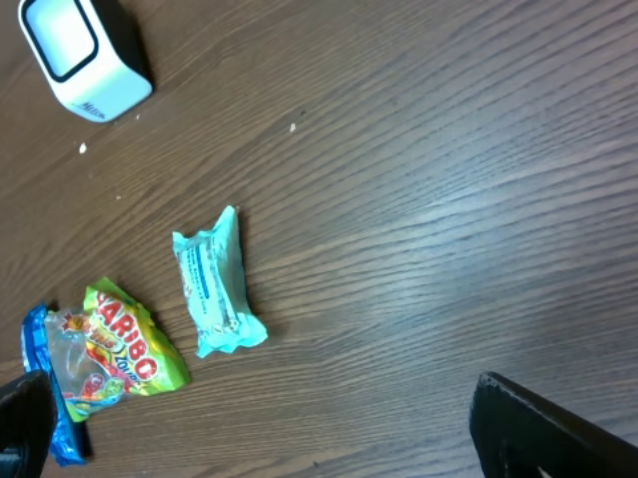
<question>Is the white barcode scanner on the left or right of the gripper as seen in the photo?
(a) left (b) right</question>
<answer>(a) left</answer>
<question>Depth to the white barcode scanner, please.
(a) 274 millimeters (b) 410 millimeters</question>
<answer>(b) 410 millimeters</answer>
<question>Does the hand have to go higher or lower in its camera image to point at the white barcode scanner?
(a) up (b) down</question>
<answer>(a) up</answer>
